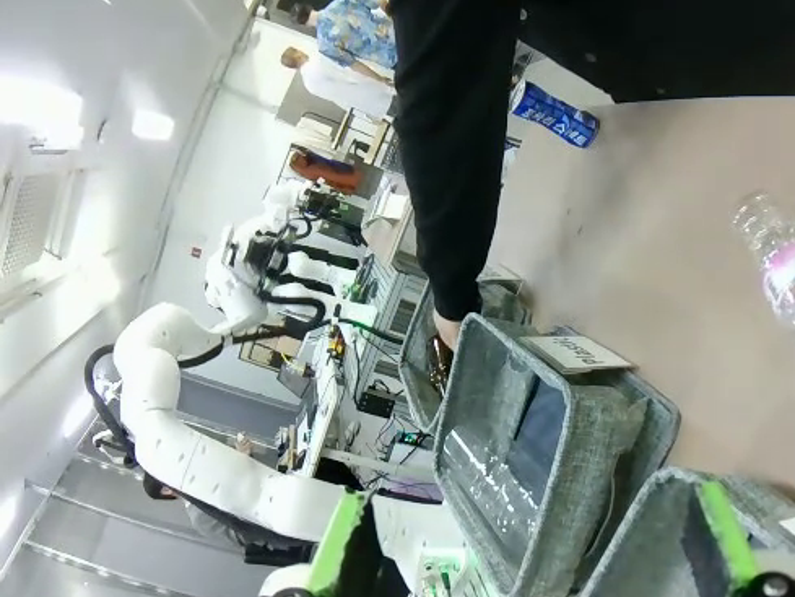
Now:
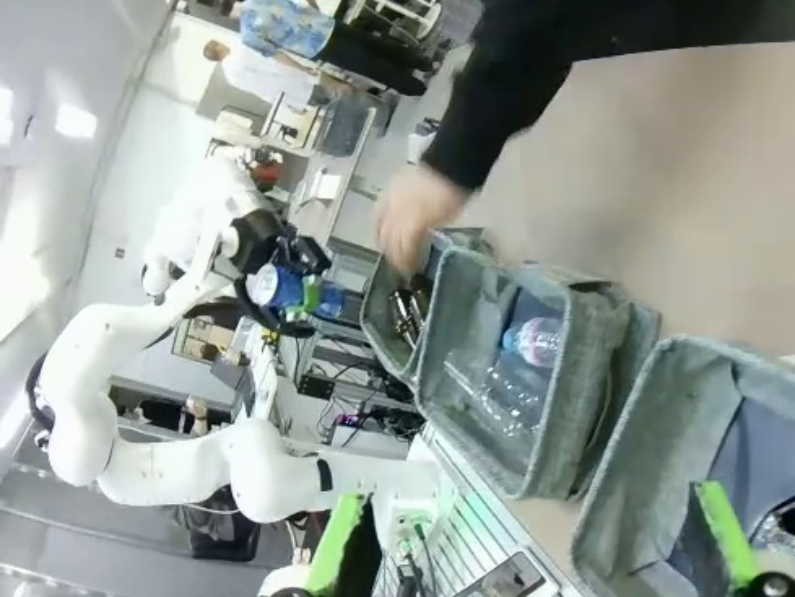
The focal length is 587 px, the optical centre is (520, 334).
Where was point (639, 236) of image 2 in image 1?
[668, 319]
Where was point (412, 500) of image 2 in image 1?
[440, 548]
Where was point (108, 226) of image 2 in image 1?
[184, 226]
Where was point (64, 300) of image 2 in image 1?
[137, 297]
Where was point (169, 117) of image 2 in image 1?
[249, 121]
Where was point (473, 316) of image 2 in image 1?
[498, 381]
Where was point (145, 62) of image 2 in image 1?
[225, 66]
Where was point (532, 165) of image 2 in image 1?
[572, 217]
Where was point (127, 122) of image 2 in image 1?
[206, 125]
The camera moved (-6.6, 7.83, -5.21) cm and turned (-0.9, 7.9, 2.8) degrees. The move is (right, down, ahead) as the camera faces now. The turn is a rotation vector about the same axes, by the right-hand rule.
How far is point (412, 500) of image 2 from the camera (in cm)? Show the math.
Match in image 1: (440, 548)
Lens distortion: too large to triangulate
Depth ≈ 105.5 cm
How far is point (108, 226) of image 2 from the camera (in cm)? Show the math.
Match in image 1: (184, 226)
Lens distortion: too large to triangulate
Depth ≈ 466.8 cm
